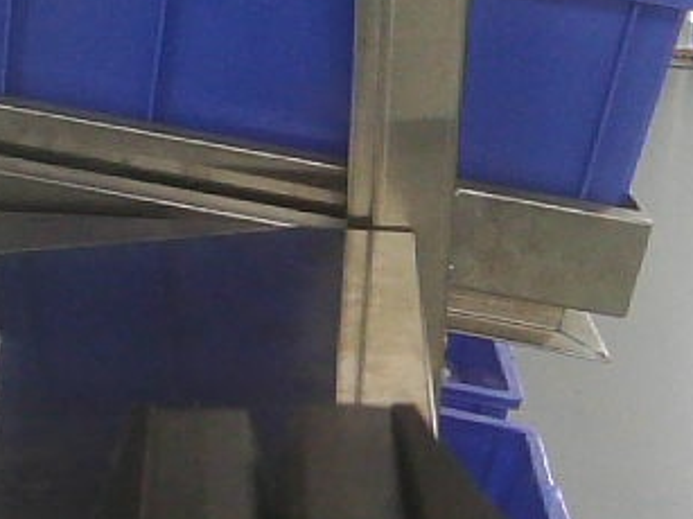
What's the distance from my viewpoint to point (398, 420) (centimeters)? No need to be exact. about 11 cm
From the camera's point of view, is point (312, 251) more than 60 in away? no
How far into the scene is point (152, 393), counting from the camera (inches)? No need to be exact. about 19 in
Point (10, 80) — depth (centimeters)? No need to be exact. about 73 cm
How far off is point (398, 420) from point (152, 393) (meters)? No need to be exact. about 0.38 m
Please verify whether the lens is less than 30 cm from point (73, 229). no
